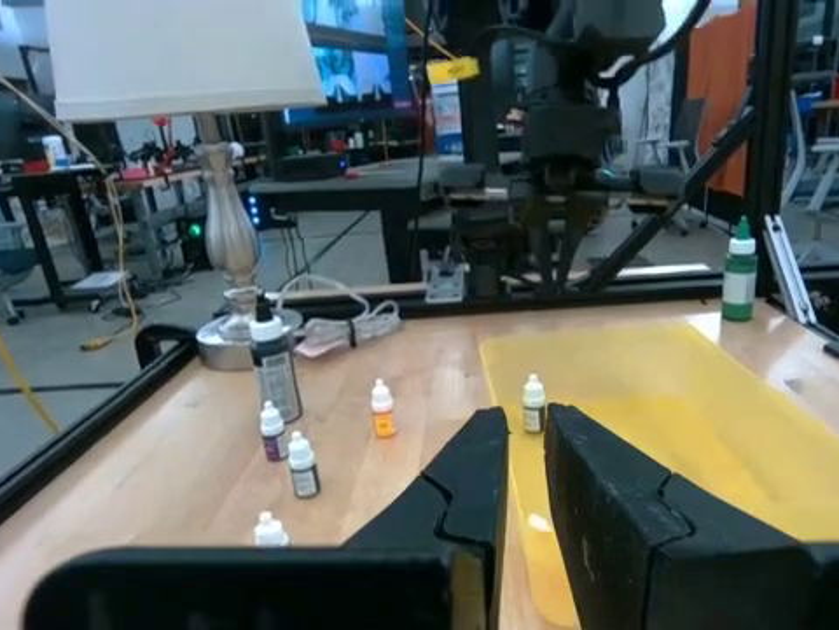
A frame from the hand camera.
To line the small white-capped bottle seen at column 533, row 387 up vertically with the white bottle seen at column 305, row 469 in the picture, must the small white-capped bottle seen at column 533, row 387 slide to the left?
yes
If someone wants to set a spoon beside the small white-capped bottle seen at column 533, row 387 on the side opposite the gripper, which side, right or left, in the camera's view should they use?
right
